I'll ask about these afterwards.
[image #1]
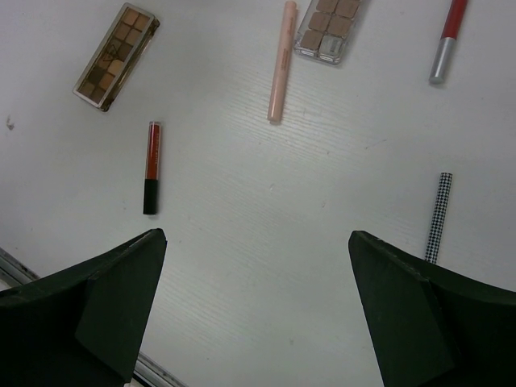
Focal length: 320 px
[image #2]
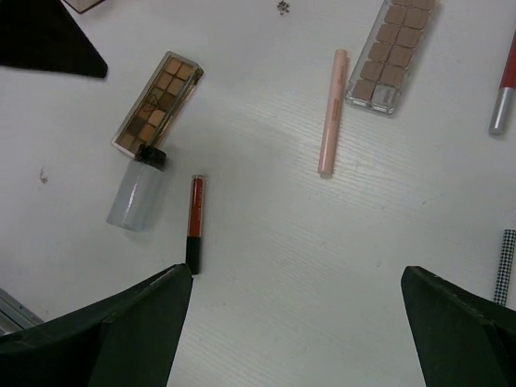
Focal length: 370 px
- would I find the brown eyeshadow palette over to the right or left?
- left
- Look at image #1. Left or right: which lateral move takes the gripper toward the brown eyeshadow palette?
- left
